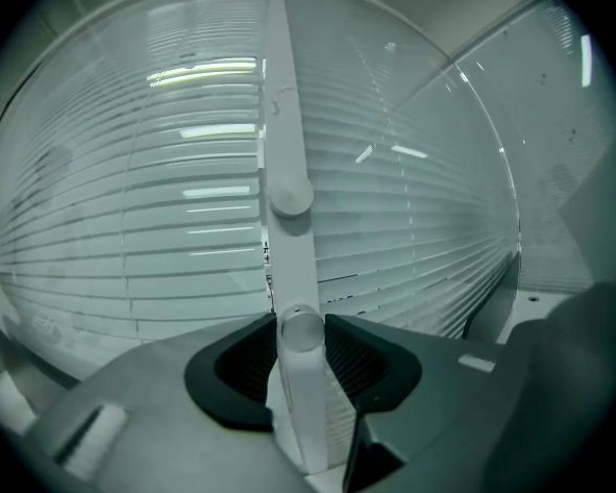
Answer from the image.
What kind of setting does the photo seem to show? It seems to be an indoor space with slatted blinds behind clear, reflective panels.
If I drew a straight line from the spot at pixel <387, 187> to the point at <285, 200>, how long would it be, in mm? 131 mm
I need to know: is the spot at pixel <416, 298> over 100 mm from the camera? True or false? True
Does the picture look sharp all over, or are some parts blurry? Some parts are blurry.
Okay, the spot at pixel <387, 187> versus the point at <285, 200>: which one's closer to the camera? The point at <285, 200>
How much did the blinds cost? The photo doesn't show what the blinds cost, so I can't tell.
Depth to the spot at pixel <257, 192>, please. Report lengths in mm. 125 mm
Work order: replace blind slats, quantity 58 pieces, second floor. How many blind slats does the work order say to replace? The work order says to replace 58 pieces.
